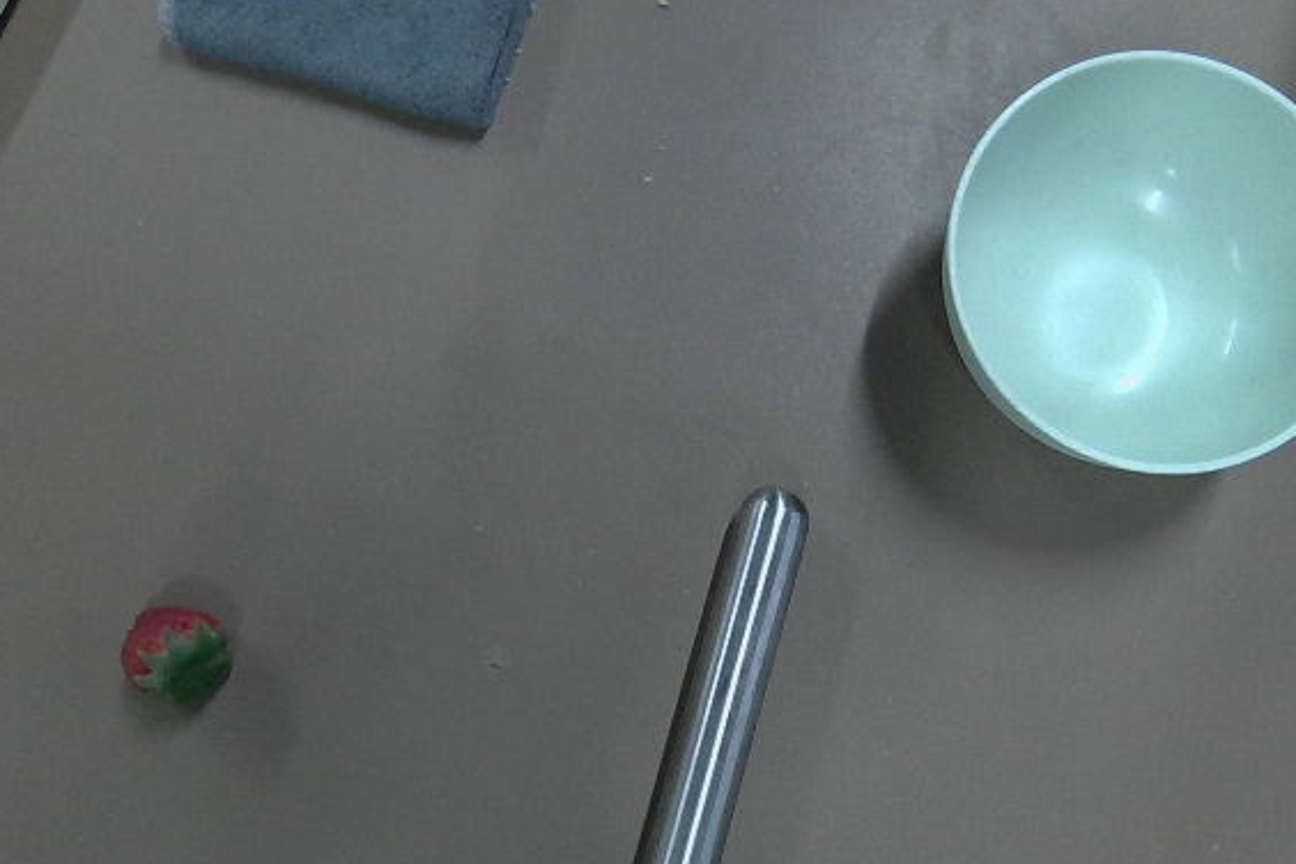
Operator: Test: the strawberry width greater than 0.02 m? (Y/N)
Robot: Y.
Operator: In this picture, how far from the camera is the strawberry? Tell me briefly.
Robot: The camera is 0.337 m from the strawberry.
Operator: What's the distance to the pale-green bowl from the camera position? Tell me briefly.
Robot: Somewhere near 0.371 m.
